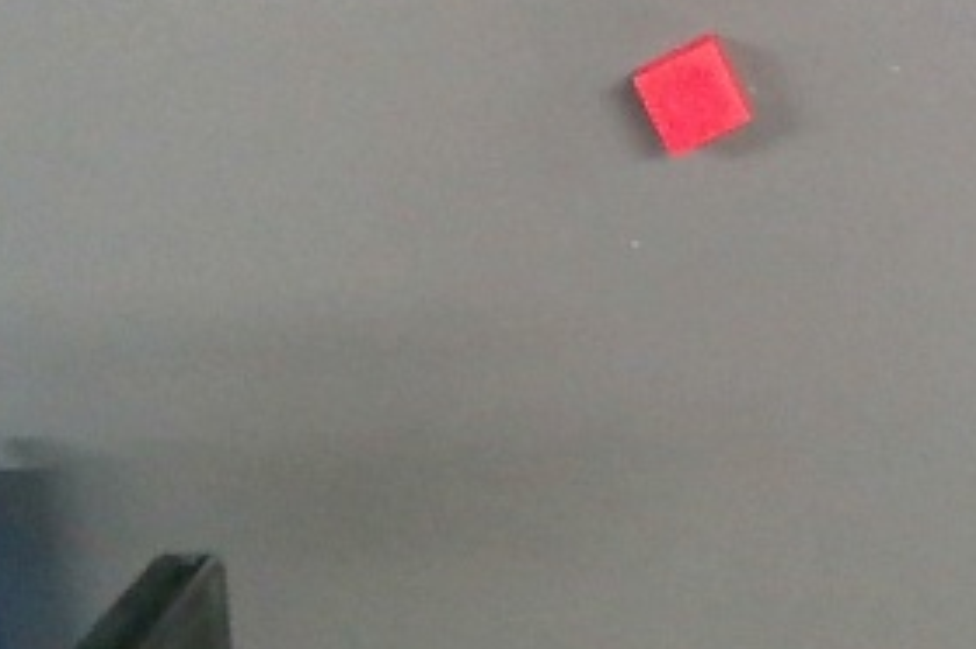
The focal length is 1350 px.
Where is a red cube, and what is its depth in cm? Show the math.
Pixel: (688, 88)
Opposite edges: (671, 52), (713, 136)
Size in the image = sqrt((713 - 671)^2 + (136 - 52)^2) = 94 px
True size: about 3.8 cm
Depth = focal length * true size / size in the image = 1350 * 3.8 / 94 = 54.6 cm
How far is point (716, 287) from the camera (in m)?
0.587
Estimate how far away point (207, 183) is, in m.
0.584
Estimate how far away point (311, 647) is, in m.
0.614
